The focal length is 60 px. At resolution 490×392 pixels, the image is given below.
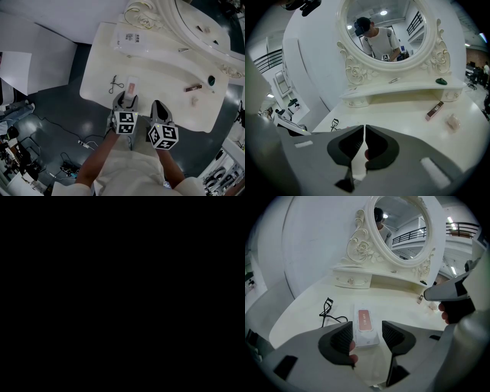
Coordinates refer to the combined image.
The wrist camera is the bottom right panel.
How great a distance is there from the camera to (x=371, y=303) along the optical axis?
198mm

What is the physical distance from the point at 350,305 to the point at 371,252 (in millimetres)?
296

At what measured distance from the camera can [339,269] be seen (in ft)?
0.658

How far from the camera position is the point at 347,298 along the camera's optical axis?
0.199 metres

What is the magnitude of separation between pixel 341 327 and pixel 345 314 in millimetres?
80

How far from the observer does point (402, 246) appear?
338.4 centimetres

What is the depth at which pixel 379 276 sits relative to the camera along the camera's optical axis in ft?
1.165

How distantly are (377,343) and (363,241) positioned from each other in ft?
1.284

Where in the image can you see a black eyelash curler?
[326, 311]

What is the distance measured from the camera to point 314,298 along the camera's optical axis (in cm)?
16.3

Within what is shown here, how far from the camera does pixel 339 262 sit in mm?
288

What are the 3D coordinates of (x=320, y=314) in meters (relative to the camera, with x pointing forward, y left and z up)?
(0.109, 0.108, -0.049)

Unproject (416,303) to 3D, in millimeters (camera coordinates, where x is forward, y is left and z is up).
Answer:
(248, -256, -51)

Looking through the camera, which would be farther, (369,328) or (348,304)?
(348,304)

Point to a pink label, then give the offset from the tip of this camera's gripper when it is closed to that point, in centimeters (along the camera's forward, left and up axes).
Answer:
[364, 324], offset (0.7, 1.3, -1.4)

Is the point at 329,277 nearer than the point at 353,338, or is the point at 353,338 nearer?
the point at 353,338

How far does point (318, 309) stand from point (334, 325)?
11.5cm

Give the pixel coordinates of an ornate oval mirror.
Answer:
[402,227]

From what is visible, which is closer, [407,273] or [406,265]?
[406,265]

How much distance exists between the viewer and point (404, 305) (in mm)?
220
